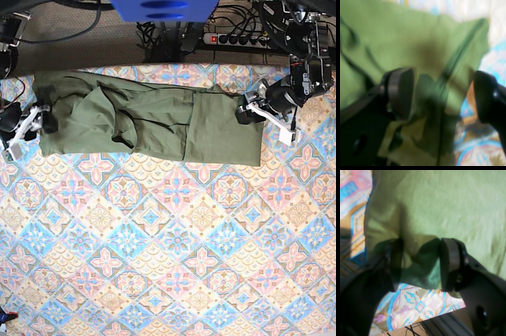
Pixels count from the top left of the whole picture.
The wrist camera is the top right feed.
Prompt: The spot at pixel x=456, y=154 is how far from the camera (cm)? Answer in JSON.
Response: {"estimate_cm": 15.2}

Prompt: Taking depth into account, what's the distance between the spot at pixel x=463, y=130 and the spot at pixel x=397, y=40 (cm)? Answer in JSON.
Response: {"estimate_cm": 12.9}

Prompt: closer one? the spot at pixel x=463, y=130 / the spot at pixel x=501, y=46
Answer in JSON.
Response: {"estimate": "spot at pixel x=501, y=46"}

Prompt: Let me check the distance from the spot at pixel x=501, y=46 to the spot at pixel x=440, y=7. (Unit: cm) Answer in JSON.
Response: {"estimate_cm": 7.8}

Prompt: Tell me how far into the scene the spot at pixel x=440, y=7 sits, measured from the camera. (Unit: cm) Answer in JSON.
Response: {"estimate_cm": 13.8}

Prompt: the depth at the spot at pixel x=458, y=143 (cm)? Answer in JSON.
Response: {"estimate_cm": 14.8}

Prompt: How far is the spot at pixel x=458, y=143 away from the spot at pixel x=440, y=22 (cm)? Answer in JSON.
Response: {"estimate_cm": 13.9}

